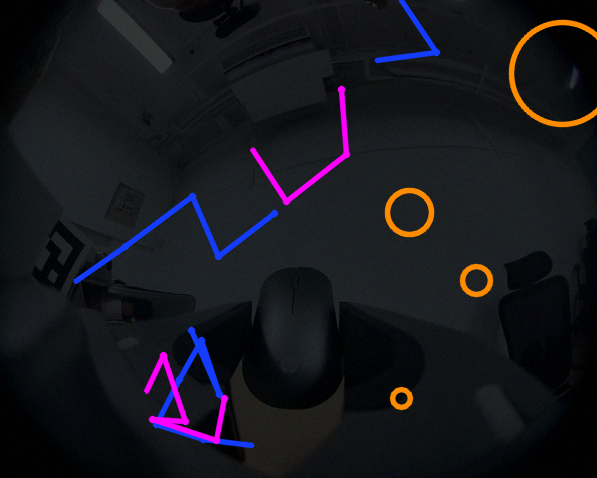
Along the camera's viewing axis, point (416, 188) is 0.822 metres out.
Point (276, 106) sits 1.228 metres from the camera.
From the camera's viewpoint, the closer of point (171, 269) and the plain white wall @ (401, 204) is the plain white wall @ (401, 204).
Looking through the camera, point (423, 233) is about 0.731 metres away.
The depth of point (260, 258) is 1.065 metres.
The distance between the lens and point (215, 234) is 1.327 metres.
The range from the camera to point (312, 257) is 0.930 metres.
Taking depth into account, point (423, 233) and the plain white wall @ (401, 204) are 0.241 metres apart.
